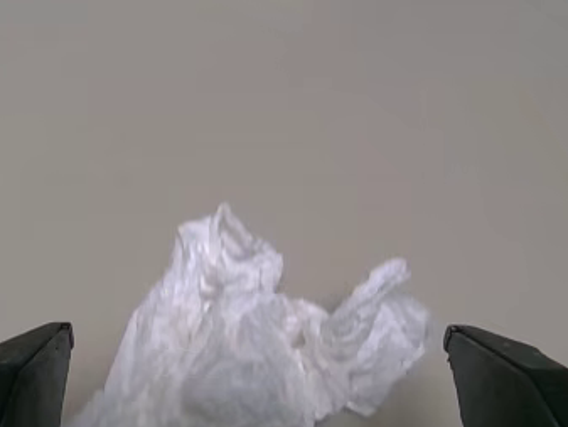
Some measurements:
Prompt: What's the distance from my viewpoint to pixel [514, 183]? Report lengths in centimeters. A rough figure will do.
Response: 21cm

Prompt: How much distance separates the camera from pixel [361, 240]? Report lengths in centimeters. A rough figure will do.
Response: 20cm

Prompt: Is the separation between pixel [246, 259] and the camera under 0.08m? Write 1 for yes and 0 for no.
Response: 0

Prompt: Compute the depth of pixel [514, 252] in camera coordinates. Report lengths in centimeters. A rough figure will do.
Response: 19cm

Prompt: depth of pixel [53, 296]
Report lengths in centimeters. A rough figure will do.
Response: 19cm

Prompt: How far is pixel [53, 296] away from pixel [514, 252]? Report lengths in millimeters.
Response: 131mm

